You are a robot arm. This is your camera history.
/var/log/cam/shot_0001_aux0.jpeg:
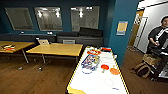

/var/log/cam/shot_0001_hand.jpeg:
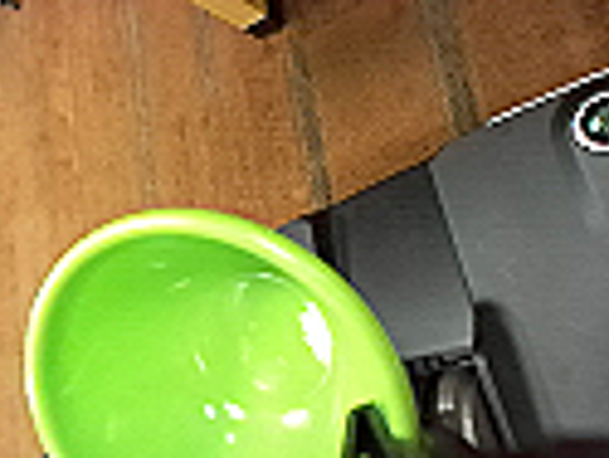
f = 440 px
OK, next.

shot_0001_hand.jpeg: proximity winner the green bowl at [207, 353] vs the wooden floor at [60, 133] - The green bowl.
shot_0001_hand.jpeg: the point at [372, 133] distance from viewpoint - 86.6 centimetres.
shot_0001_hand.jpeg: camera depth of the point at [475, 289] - 46.6 centimetres.
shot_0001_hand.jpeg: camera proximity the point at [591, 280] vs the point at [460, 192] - The point at [591, 280].
